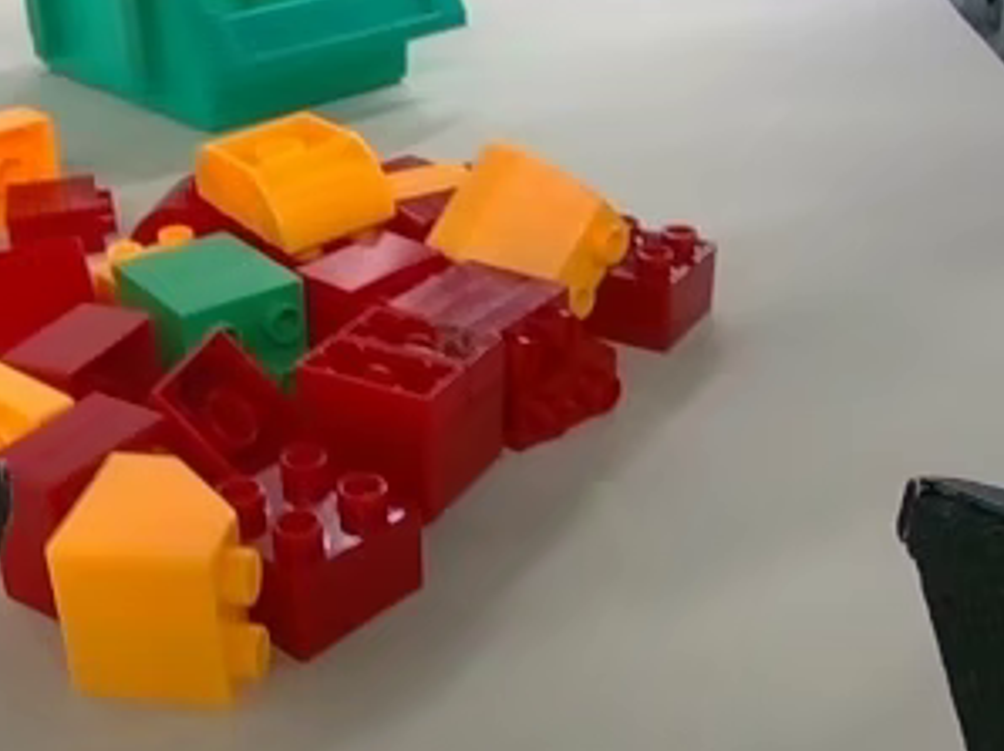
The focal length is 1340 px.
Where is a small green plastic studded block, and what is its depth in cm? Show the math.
Location: (210, 284)
Edge pixels: (119, 290), (306, 316)
Apparent size = sqrt((306 - 119)^2 + (316 - 290)^2) = 189 px
True size: about 4.2 cm
Depth = focal length * true size / apparent size = 1340 * 4.2 / 189 = 29.8 cm
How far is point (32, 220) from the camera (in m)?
0.378
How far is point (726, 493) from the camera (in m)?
0.268
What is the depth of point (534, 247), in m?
0.304
